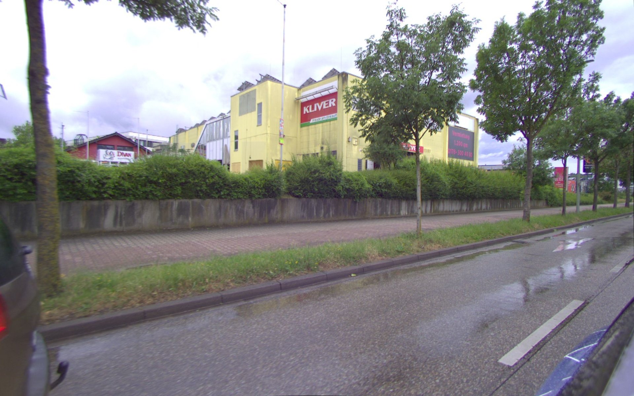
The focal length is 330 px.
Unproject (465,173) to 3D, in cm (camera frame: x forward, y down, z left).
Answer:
(2224, -138, -1039)

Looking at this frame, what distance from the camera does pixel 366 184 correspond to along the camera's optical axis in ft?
52.0

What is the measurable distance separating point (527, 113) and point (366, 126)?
9.43 meters

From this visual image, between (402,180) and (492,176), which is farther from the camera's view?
(492,176)

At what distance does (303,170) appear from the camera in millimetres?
14280

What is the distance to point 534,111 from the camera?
14.3 m

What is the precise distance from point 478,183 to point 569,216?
572 cm

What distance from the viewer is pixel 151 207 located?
1018 centimetres

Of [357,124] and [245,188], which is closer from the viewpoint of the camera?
[357,124]

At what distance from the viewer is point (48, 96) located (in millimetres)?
4261

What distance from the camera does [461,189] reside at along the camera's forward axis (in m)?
22.0

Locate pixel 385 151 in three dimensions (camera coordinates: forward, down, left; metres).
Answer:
(19.98, -2.52, -4.42)

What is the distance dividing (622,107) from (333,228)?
22.9m

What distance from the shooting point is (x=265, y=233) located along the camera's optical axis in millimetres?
10087

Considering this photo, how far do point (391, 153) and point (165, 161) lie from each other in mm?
13411

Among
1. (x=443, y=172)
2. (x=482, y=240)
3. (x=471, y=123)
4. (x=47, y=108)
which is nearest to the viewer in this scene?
(x=47, y=108)

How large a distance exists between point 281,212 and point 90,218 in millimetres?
6417

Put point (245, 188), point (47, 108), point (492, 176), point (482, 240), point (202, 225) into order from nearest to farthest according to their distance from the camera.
1. point (47, 108)
2. point (482, 240)
3. point (202, 225)
4. point (245, 188)
5. point (492, 176)

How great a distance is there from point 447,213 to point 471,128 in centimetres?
3010

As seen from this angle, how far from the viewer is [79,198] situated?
9032mm

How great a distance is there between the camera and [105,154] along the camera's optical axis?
145ft

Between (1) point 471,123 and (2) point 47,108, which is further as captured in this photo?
(1) point 471,123

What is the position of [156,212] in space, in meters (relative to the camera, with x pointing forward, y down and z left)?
(10.26, 0.55, 4.90)
